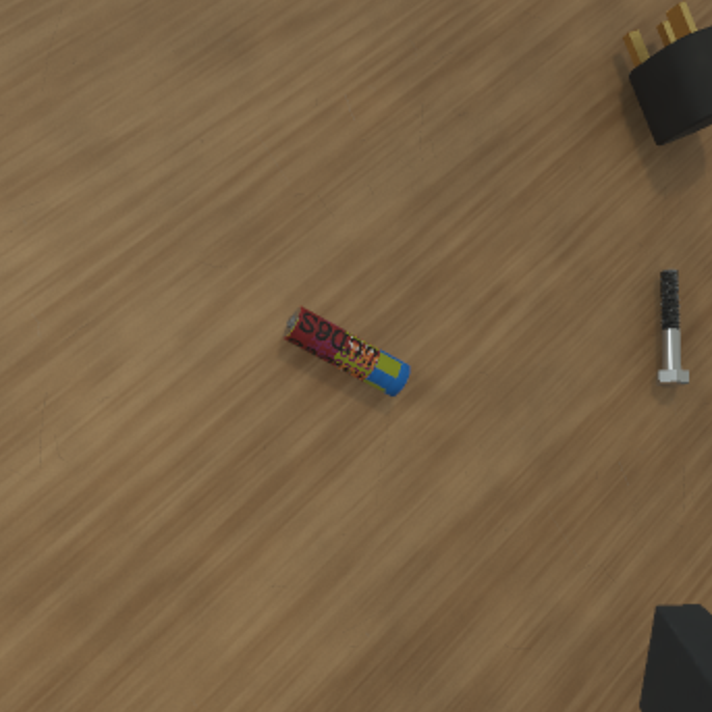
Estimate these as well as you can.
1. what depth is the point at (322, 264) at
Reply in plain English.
The camera is separated from the point at (322, 264) by 0.322 metres.
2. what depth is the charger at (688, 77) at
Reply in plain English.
The camera is separated from the charger at (688, 77) by 0.368 metres.
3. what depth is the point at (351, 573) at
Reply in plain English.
The camera is separated from the point at (351, 573) by 0.305 metres.
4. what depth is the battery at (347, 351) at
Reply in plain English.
The camera is separated from the battery at (347, 351) by 0.305 metres.
